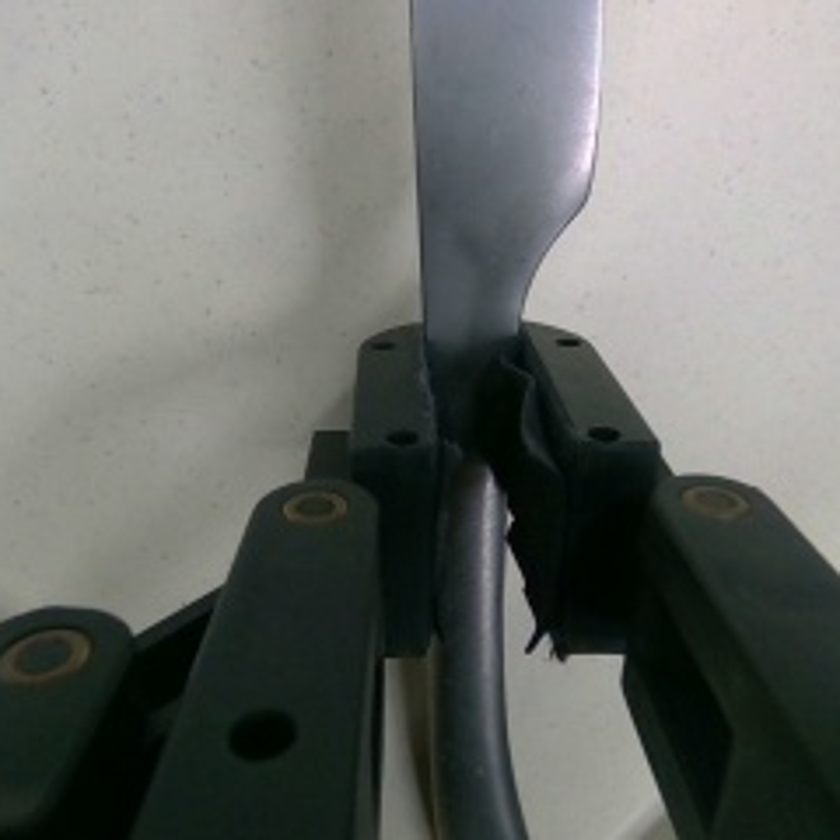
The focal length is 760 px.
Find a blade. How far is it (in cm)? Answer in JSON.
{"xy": [505, 54], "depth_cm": 8.4}
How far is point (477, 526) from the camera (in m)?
0.105
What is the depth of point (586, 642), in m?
0.085
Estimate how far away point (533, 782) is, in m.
0.153
